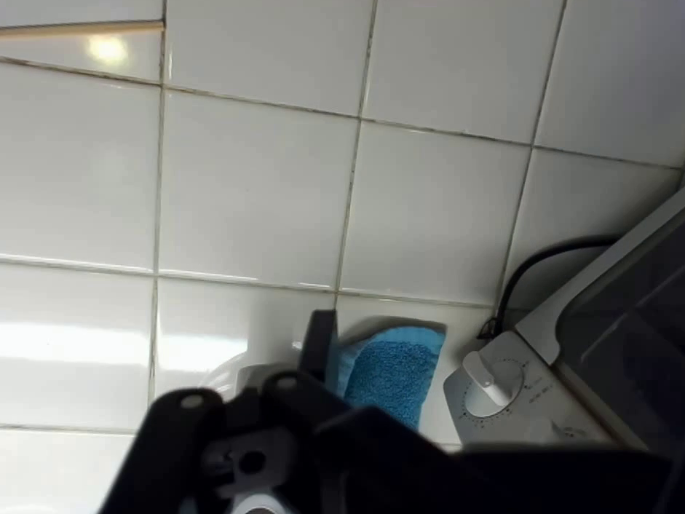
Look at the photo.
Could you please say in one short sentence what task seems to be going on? The gripper seems to be handling or reaching for a blue cloth near a white appliance.
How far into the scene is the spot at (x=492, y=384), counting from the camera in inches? 11.7 inches
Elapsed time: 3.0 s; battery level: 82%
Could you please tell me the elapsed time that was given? The elapsed time given is 3.0 s.
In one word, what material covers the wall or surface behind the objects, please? Tile
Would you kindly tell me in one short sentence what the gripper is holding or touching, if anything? The gripper appears to be at a blue cloth, though it is unclear whether it is gripping it.
